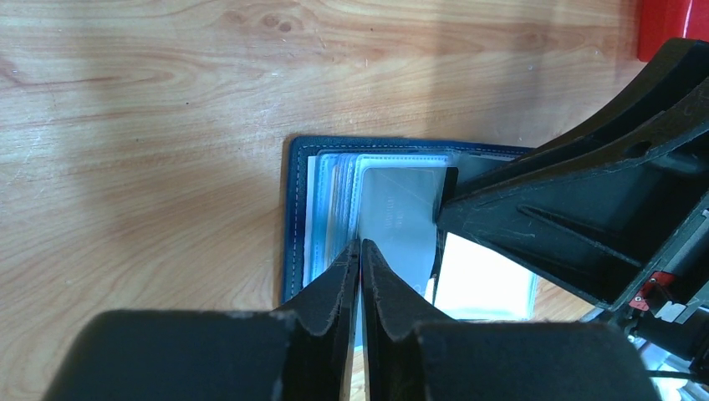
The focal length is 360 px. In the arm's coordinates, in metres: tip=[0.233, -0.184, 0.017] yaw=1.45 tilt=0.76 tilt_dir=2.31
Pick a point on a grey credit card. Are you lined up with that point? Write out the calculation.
Grey credit card: at (396, 210)
Where the gripper would land, going straight down: (338, 232)
Error right in the picture ~ 0.022 m
Error up in the picture ~ 0.011 m
Picture right, in the arm's axes = (cos(yaw), sin(yaw)) = (cos(1.45), sin(1.45)) = (0.121, 0.993)
Picture up, in the arm's axes = (-sin(yaw), cos(yaw)) = (-0.993, 0.121)
Move = error right * picture right + error up * picture up = 0.022 * (0.121, 0.993) + 0.011 * (-0.993, 0.121) = (-0.008, 0.023) m
Target = tip + move = (0.233, -0.184) + (-0.008, 0.023) = (0.225, -0.161) m
Length of the move = sqrt((-0.008)**2 + 0.023**2) = 0.024 m
Lined up (within 0.02 m)? 0.024 >= 0.02, so no
